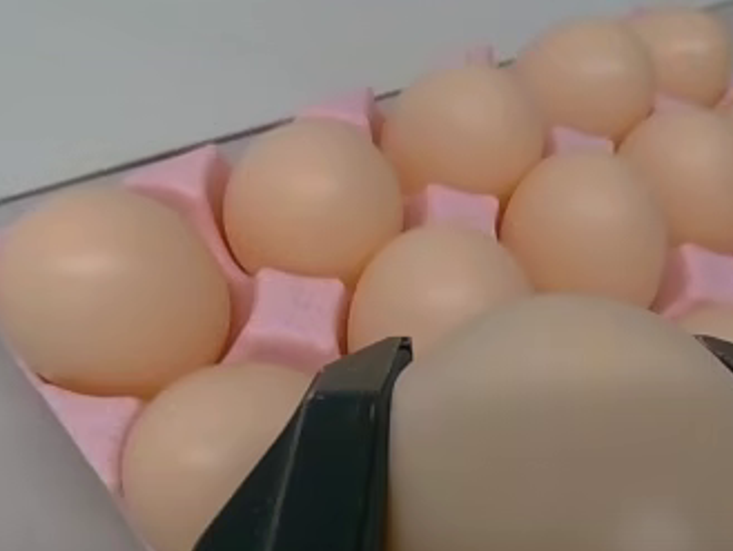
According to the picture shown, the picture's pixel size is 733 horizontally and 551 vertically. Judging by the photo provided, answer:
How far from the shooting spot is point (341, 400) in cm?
8.0

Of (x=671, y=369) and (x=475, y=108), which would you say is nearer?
(x=671, y=369)

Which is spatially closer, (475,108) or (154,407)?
(154,407)

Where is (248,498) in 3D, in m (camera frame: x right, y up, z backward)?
(-0.009, -0.018, -0.071)

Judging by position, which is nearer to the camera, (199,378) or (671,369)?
(671,369)

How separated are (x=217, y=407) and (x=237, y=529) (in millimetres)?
87

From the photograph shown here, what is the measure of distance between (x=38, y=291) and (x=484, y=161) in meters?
0.10

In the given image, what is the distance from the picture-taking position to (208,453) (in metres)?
0.15

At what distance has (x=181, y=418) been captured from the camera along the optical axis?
151mm

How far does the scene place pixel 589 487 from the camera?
0.07 m

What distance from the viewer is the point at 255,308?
18.0 cm

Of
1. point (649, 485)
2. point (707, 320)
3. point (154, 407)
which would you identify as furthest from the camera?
point (707, 320)

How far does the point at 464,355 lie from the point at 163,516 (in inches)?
3.27

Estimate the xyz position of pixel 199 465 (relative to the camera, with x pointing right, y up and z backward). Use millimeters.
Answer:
(-27, -31, -146)

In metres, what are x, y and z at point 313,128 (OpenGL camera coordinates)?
(-0.011, 0.033, -0.201)

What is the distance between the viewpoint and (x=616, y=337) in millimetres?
77

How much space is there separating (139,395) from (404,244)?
5.9 cm

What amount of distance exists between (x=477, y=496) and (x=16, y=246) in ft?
0.40

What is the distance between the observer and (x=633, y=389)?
7.2cm

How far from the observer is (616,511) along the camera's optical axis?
66mm

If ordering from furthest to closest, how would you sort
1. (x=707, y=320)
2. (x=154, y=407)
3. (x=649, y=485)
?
(x=707, y=320)
(x=154, y=407)
(x=649, y=485)

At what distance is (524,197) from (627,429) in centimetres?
13.8

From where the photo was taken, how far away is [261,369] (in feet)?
0.53
